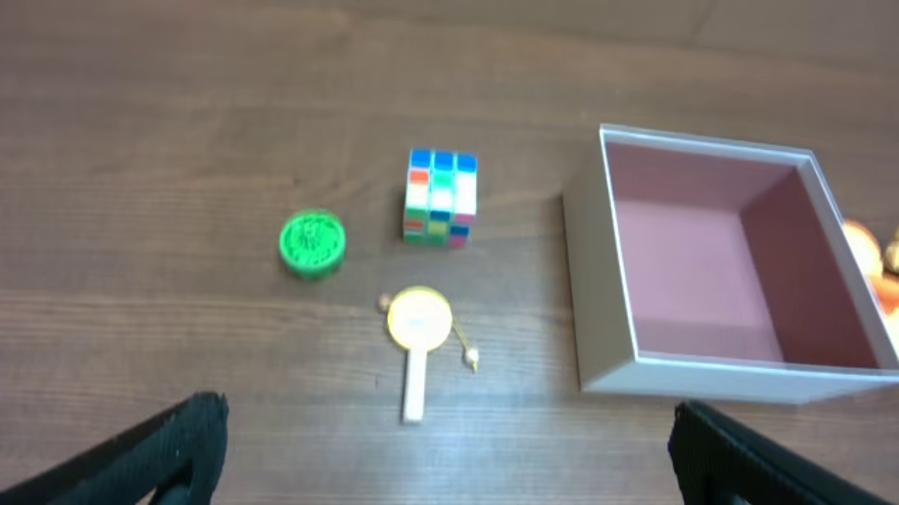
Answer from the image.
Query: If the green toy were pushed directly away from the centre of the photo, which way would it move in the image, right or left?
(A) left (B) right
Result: A
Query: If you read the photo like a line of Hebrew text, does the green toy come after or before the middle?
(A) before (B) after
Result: B
